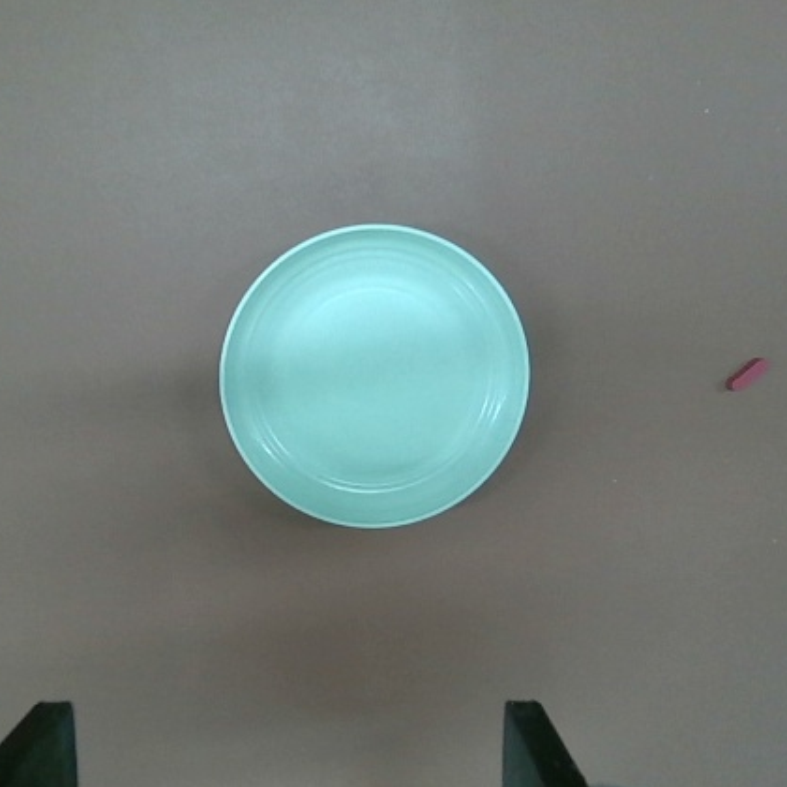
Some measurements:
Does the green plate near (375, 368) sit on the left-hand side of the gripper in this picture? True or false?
False
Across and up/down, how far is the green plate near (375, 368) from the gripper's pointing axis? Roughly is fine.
Move 1 inch to the right and 3 inches up.
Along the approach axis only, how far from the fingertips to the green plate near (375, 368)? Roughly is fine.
13 inches more.
